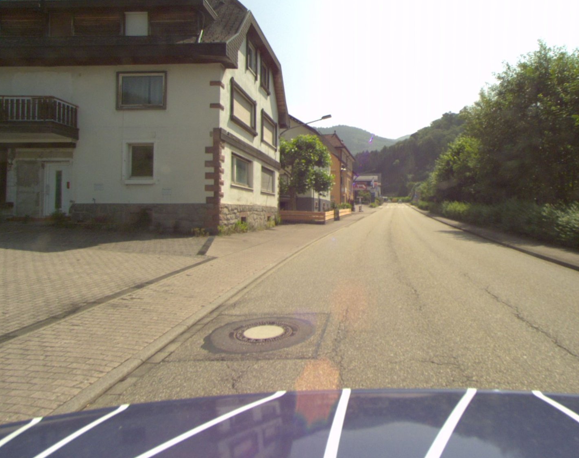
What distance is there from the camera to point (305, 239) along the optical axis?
54.5 feet

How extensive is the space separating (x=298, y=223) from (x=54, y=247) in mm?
16037

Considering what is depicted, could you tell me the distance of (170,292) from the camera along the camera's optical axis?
23.5 ft

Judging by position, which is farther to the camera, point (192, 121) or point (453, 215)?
point (453, 215)

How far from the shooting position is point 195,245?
12607 millimetres

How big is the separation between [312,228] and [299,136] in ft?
43.7

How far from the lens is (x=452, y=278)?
7.96 meters

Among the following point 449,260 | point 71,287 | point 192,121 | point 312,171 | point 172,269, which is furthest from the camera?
point 312,171

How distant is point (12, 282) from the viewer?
7485mm

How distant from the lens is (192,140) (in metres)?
14.3

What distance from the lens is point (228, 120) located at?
14893 millimetres

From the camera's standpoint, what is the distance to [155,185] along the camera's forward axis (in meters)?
14.6

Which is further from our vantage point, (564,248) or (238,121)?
(238,121)

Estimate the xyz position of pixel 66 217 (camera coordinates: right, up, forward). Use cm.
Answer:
(-802, 48, 1525)

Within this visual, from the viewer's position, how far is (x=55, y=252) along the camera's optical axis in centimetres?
1053

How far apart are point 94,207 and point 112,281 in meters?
8.26

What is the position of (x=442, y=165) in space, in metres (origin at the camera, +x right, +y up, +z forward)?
(18.99, 7.77, 42.76)

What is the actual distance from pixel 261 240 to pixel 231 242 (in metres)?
1.91

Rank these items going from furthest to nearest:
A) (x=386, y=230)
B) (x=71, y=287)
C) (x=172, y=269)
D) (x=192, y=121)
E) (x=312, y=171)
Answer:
1. (x=312, y=171)
2. (x=386, y=230)
3. (x=192, y=121)
4. (x=172, y=269)
5. (x=71, y=287)

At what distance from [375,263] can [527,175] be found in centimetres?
1416

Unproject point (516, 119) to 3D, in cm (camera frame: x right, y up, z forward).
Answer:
(1147, 551, 1679)

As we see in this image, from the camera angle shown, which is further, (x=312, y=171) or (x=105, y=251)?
(x=312, y=171)

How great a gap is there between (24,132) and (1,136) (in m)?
0.82
